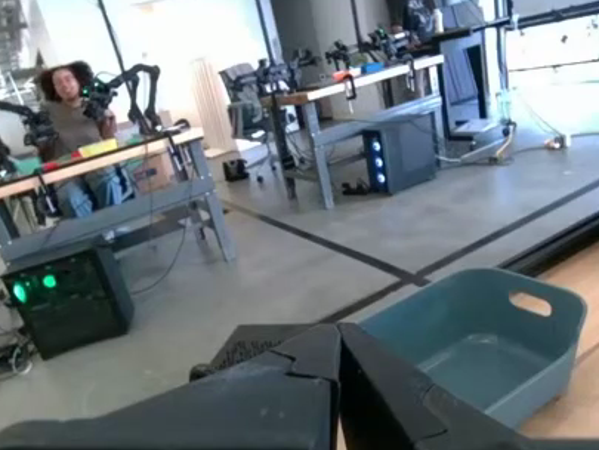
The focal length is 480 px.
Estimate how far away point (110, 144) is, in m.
2.65
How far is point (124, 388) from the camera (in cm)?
200.6
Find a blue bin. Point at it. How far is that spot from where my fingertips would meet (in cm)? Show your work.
Where the fingertips would meet: at (333, 346), depth ≈ 11.0 cm
Blue bin: at (493, 351), depth ≈ 36.2 cm
Ahead = object depth − fingertip depth = 36.2 − 11.0 = 25.2 cm
Right of the fingertips ≈ 14.5 cm
Down from the fingertips ≈ 4.8 cm
Distance = √(ahead² + right² + down²) = √(25.2² + 14.5² + 4.8²) = 29.5 cm
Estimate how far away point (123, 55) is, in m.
4.60
